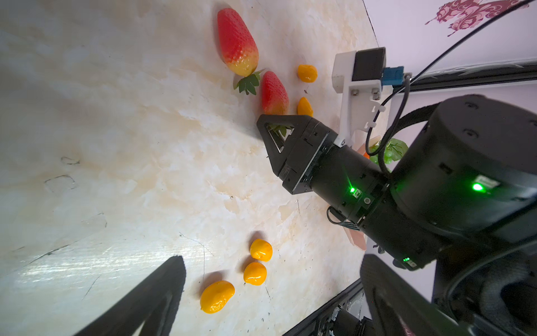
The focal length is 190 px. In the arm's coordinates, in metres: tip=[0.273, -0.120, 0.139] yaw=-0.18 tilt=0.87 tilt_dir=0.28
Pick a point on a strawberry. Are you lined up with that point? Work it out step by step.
Strawberry: at (275, 99)
Where the gripper would land if lowered straight down: (174, 206)
Gap right in the image ≈ 0.113 m
Gap up in the image ≈ 0.104 m
Image right, in the arm's axes = (cos(yaw), sin(yaw)) = (cos(-0.18), sin(-0.18)) = (0.984, -0.179)
Image up, in the arm's axes = (-sin(yaw), cos(yaw)) = (0.179, 0.984)
Move = gap right × image right + gap up × image up = 0.113 × (0.984, -0.179) + 0.104 × (0.179, 0.984) = (0.130, 0.082) m
Target = tip + move = (0.273, -0.120) + (0.130, 0.082) = (0.403, -0.038) m
Length of the move = √(0.130² + 0.082²) = 0.154 m
Lined up (within 0.02 m)? 0.154 ≥ 0.02, so no
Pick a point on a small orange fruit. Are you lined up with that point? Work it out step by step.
Small orange fruit: at (256, 270)
Where the gripper would land if lowered straight down: (174, 206)
Gap right in the image ≈ 0.092 m
Gap up in the image ≈ -0.104 m
Image right, in the arm's axes = (cos(yaw), sin(yaw)) = (cos(-0.18), sin(-0.18)) = (0.984, -0.179)
Image up, in the arm's axes = (-sin(yaw), cos(yaw)) = (0.179, 0.984)
Move = gap right × image right + gap up × image up = 0.092 × (0.984, -0.179) + (-0.104) × (0.179, 0.984) = (0.072, -0.119) m
Target = tip + move = (0.273, -0.120) + (0.072, -0.119) = (0.345, -0.239) m
Length of the move = √(0.072² + (-0.119)²) = 0.139 m
Lined up (within 0.02 m)? 0.139 ≥ 0.02, so no
